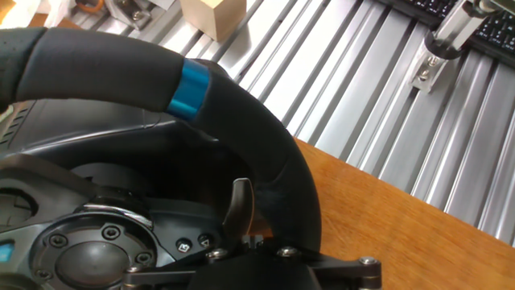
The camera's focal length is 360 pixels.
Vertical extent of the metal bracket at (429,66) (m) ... 0.031
